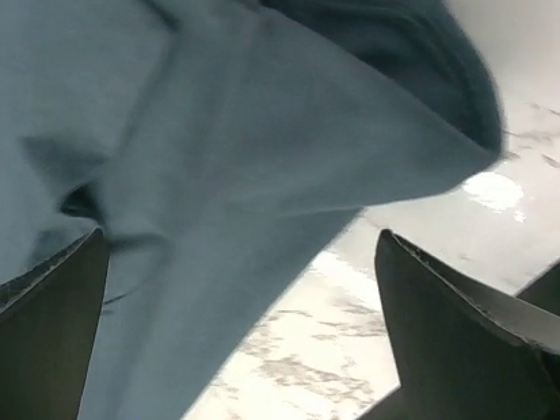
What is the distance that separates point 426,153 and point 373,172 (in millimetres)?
22

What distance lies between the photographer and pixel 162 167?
25.4 cm

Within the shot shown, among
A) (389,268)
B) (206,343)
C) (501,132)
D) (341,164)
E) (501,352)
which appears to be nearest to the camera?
(501,352)

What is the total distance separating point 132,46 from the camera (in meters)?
0.223

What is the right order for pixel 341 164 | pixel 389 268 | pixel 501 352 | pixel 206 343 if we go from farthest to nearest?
pixel 206 343, pixel 341 164, pixel 389 268, pixel 501 352

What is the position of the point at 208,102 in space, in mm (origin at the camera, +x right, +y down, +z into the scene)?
(-31, -47, 225)

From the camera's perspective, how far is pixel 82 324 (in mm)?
125

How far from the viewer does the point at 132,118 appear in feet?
0.802

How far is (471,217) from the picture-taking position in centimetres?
21.2

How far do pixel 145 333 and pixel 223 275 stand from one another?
0.087 metres

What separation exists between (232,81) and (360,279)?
0.351 feet

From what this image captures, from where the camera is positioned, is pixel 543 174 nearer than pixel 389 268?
No

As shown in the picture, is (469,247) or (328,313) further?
(328,313)

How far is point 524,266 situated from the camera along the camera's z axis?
0.707 ft

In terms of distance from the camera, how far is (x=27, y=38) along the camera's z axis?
24.1 centimetres

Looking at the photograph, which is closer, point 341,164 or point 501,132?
point 501,132

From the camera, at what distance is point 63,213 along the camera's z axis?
0.294 m

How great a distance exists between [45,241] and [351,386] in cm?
19.8

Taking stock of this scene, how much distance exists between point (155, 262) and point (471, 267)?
0.163 m

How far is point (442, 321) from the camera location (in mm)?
104

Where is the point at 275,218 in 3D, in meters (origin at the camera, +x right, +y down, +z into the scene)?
(-0.002, 0.004, 0.246)

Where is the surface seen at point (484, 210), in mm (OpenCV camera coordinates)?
(78, 0, 208)

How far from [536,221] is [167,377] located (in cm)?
24.5
